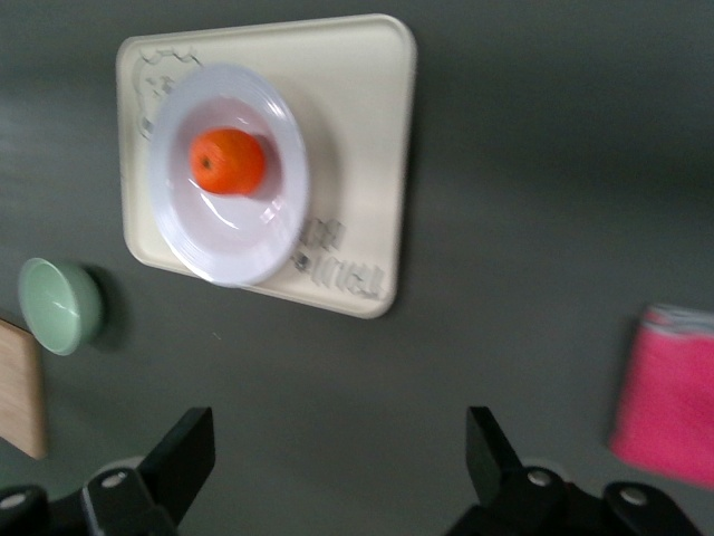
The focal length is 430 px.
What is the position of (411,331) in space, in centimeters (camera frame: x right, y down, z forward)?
(4.7, 5.7, 40.3)

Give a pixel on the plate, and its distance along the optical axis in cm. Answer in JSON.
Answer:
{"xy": [179, 228], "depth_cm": 48.7}

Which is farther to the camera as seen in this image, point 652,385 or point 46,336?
point 46,336

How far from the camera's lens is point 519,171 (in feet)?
1.111

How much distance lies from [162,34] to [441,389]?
491 mm

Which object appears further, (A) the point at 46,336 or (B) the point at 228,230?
(A) the point at 46,336

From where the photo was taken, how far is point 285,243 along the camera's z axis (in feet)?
1.363

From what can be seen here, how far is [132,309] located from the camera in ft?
1.966

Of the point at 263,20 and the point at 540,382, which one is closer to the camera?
the point at 540,382

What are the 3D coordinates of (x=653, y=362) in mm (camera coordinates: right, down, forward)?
(205, 65, 299)

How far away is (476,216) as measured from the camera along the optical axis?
0.359m

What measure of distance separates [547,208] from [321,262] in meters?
0.212

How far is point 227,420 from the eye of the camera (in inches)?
21.48

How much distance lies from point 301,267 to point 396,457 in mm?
215

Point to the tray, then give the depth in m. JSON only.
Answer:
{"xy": [374, 123], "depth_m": 0.387}

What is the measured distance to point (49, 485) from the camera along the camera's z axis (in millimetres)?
800

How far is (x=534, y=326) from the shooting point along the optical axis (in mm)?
352

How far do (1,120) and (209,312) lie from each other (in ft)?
1.588

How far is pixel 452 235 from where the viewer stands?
370mm
